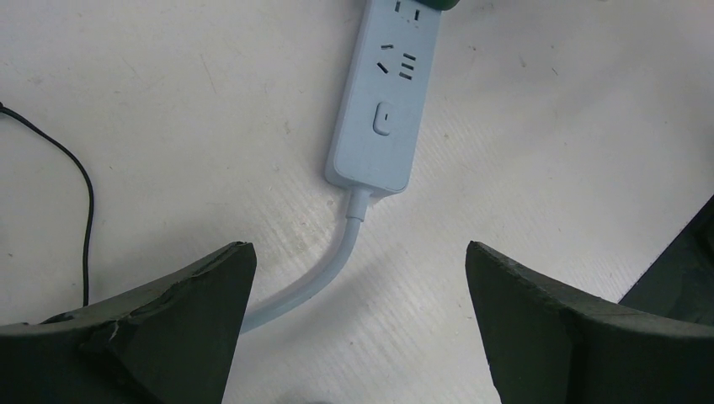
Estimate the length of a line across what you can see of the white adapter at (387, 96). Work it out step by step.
True size ≈ 4.5 cm
Edge pixels: (346, 86), (424, 105)
Size in the image = √((424 - 346)² + (105 - 86)²) = 80 px
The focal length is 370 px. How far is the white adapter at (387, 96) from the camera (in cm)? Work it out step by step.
Depth = focal length × true size / size in the image = 370 × 4.5 / 80 = 20.8 cm
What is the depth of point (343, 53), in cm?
22.9
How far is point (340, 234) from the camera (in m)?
0.209
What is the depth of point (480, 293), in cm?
13.1
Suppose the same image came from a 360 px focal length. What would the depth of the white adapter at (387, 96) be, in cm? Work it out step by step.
Depth = focal length × true size / size in the image = 360 × 4.5 / 80 = 20.2 cm
